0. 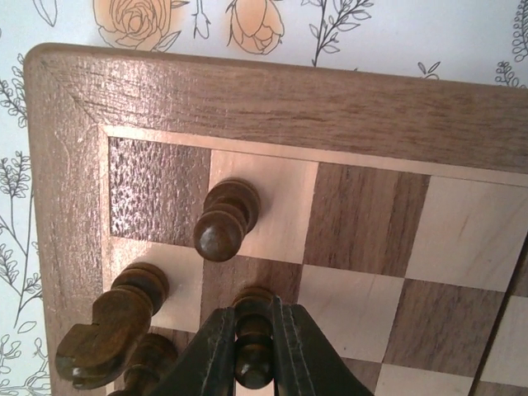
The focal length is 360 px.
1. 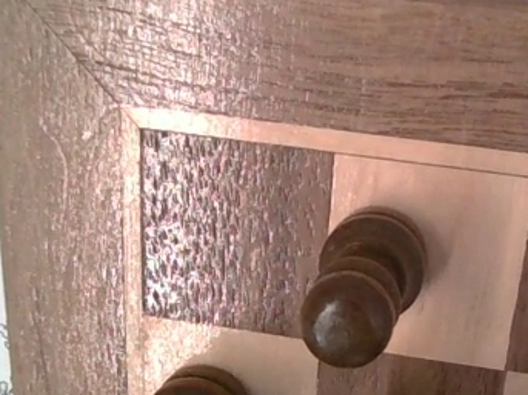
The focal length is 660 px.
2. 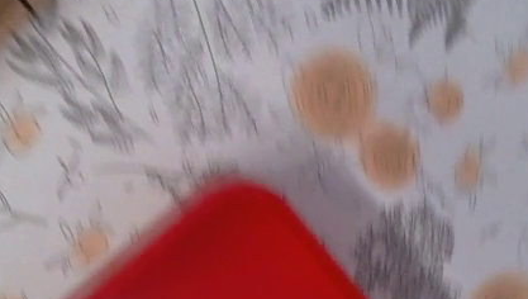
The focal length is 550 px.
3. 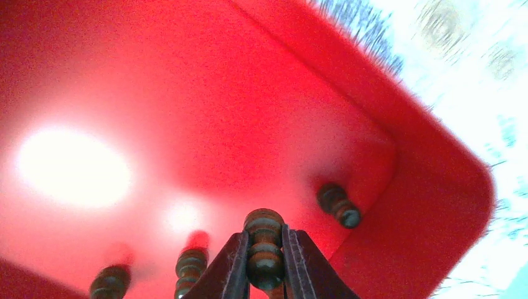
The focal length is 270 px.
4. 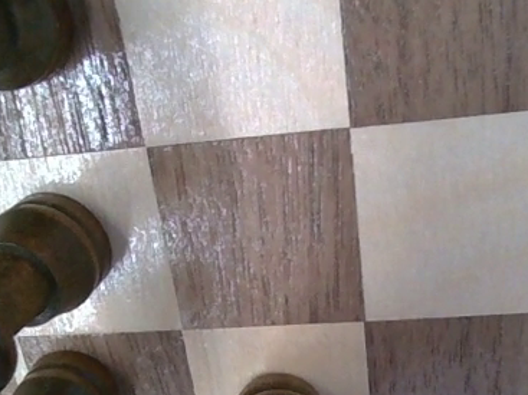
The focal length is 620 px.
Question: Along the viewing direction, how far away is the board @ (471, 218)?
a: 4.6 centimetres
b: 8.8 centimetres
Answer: b

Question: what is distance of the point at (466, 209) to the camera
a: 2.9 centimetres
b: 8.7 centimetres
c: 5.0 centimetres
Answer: b

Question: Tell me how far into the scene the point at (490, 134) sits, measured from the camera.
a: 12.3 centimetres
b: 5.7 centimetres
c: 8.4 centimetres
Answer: c

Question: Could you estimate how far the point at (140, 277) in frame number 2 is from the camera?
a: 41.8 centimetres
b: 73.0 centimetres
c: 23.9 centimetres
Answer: c

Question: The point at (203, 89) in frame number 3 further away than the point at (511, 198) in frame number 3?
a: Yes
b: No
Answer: b

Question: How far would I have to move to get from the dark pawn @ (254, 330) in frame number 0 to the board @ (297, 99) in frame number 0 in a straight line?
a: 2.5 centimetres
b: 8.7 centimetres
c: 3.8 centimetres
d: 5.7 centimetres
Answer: d

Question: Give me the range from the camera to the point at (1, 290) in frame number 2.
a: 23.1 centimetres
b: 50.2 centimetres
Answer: a

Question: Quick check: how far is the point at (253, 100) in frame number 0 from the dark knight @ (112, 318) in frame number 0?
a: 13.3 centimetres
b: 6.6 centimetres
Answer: b

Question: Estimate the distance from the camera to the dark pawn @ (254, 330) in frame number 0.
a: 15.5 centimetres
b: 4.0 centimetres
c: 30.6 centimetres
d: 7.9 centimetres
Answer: d

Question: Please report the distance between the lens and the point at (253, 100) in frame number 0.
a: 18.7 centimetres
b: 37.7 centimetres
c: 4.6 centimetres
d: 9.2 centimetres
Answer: d

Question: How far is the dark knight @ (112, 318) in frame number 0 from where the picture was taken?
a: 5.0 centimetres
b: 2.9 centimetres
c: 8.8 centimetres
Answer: c

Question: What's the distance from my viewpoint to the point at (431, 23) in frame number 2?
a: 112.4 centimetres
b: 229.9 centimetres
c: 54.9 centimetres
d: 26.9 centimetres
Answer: d

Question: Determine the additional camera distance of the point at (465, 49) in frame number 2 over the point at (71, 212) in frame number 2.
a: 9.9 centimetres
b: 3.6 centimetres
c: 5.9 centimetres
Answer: b

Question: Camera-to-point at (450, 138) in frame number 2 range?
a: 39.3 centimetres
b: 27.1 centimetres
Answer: b

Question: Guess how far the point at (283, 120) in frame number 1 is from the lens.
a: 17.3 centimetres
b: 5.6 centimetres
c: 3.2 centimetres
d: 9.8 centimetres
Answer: d

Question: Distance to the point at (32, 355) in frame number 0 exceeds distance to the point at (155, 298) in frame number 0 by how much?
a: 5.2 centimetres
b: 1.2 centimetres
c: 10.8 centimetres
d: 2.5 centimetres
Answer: a

